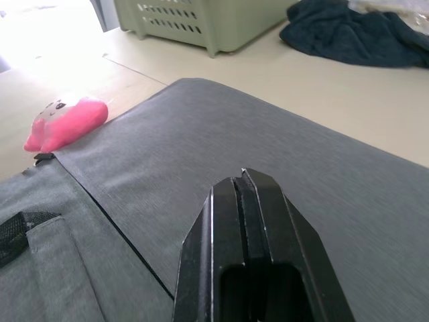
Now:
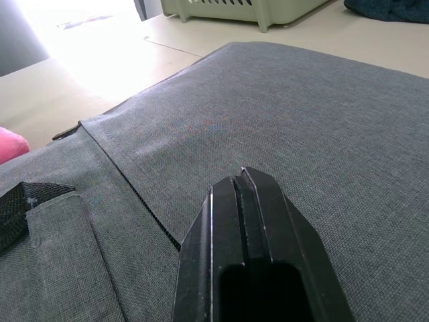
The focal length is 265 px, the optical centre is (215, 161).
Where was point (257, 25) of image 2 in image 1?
[206, 50]
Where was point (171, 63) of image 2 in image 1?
[130, 86]
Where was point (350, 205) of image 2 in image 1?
hidden
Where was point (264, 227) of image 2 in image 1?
on the gripper
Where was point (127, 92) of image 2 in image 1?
hidden
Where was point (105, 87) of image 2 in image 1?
hidden
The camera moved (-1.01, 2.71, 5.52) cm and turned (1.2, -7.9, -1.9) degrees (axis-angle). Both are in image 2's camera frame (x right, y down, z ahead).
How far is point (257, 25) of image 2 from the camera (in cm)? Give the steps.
In image 1: (206, 50)
Lens distortion: small
Without the rotation = (206, 50) rotated by (-1.2, 7.9, 1.9) degrees = (246, 56)
Disparity in y = 56 − 25 = 31 px
Pixels from centre = 56 − 161 = -105 px
Depth = (focal length × move down − pixels from centre × move ahead) / disparity = (265 × 2.71 − (-105) × 5.52) / 31 = (718.15 − (-579.6)) / 31 = 1297.75 / 31 = 41.9 cm
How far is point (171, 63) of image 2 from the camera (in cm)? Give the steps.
In image 1: (130, 86)
Lens distortion: small
Without the rotation = (130, 86) rotated by (-1.2, 7.9, 1.9) degrees = (171, 92)
Disparity in y = 92 − 63 = 29 px
Pixels from centre = 92 − 161 = -69 px
Depth = (focal length × move down − pixels from centre × move ahead) / disparity = (265 × 2.71 − (-69) × 5.52) / 29 = (718.15 − (-380.88)) / 29 = 1099.03 / 29 = 37.9 cm
